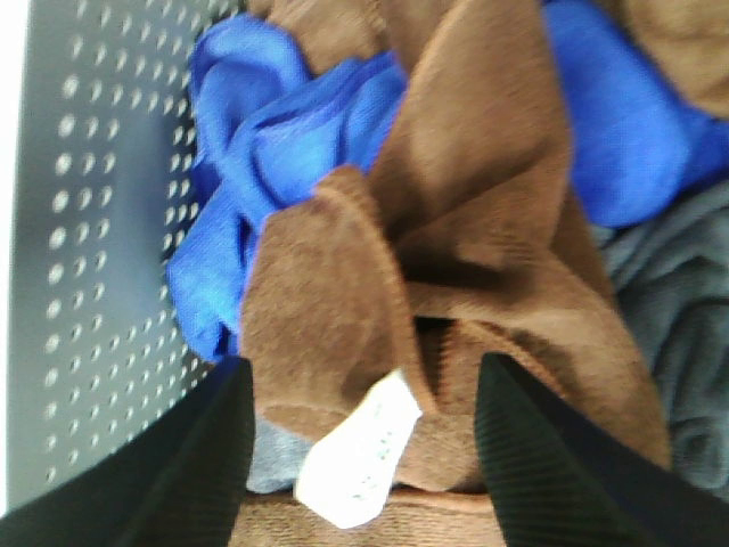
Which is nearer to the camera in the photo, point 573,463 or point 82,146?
point 573,463

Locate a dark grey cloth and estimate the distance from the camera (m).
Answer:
(673, 319), 0.195 m

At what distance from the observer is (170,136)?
7.85 inches

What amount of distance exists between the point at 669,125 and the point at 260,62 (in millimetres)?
147

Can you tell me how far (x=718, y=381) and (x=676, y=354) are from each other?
14 millimetres

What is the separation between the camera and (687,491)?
70 mm

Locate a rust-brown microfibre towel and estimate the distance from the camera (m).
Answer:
(478, 228), 0.150 m

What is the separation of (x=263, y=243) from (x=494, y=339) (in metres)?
0.073

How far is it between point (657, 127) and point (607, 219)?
3.5 cm

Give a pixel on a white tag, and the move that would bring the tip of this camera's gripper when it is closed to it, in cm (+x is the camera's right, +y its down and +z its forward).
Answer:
[363,450], offset (0.0, 1.3, 0.4)

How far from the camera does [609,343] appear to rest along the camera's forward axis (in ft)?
0.493

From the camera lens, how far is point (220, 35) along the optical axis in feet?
0.674

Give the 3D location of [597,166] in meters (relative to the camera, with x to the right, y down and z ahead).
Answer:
(0.081, -0.028, 0.194)

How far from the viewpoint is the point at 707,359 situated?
0.188 meters

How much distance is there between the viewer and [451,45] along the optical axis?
0.169 metres

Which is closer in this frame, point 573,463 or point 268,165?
point 573,463

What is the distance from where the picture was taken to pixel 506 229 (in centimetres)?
14.7

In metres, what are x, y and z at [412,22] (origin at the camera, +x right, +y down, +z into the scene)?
(0.016, -0.073, 0.182)

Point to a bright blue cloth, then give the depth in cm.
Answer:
[285,127], 17.8 cm

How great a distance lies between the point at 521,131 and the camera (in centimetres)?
16.4

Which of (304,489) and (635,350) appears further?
(635,350)
